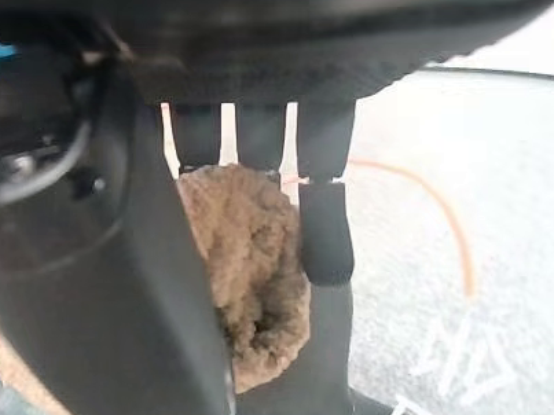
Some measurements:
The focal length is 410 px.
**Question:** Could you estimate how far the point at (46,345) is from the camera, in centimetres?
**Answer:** 6.3 cm

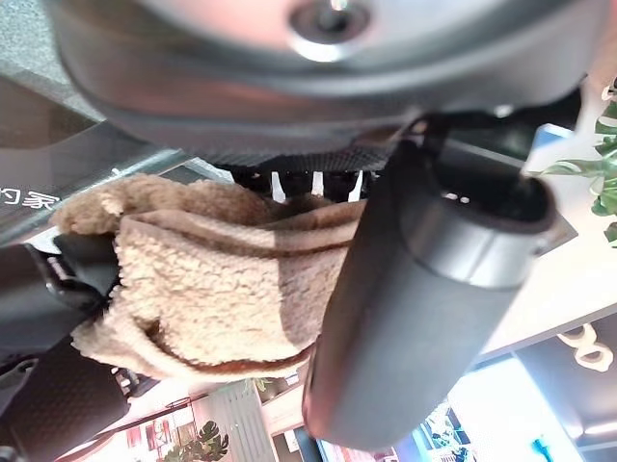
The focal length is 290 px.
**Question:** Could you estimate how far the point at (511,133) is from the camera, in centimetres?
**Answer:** 5.1 cm

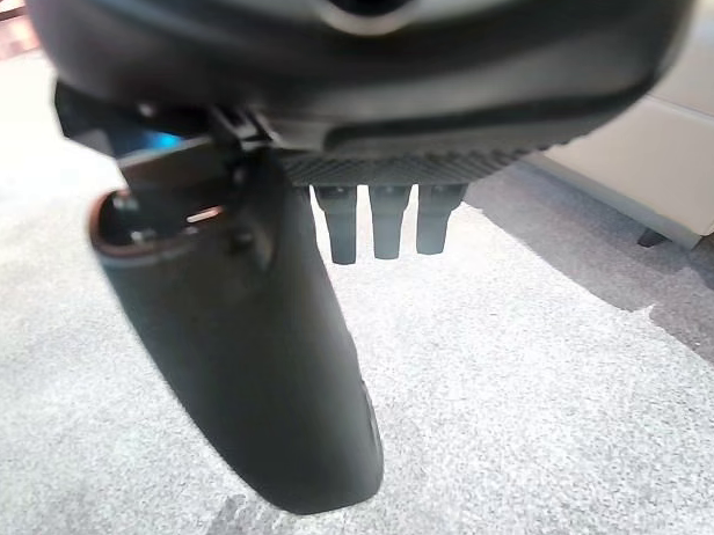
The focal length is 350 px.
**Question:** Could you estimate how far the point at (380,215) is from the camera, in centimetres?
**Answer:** 11.8 cm

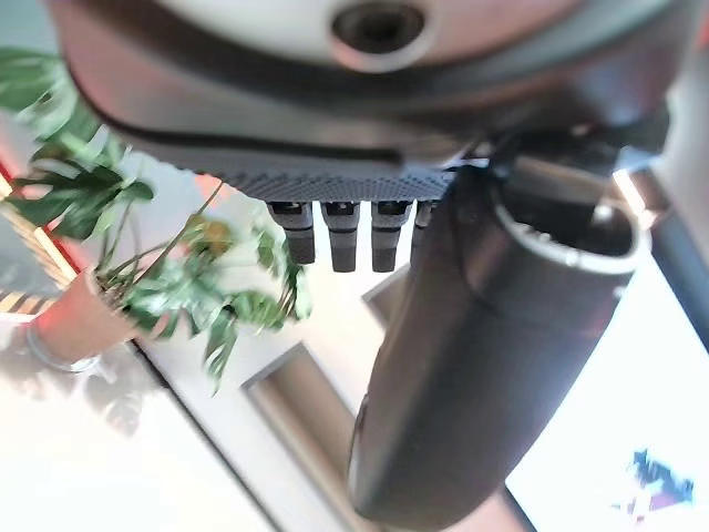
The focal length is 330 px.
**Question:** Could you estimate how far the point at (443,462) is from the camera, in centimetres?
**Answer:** 7.3 cm

